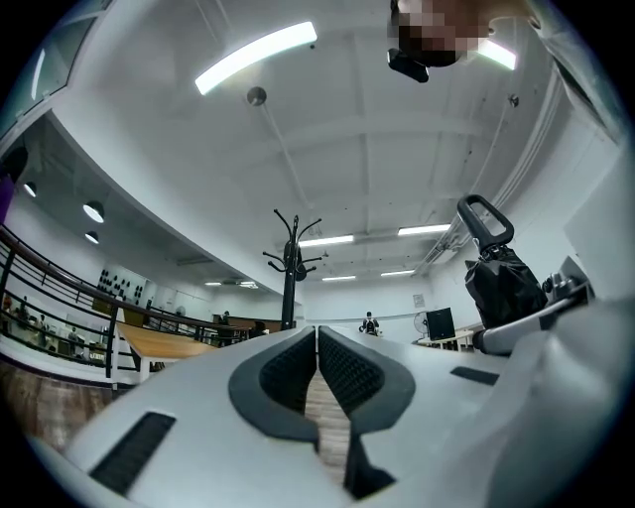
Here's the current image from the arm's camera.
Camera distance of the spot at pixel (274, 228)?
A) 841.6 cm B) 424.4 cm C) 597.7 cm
B)
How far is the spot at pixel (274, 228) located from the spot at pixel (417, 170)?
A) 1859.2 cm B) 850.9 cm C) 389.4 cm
C)
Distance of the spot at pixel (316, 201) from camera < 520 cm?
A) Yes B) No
A)
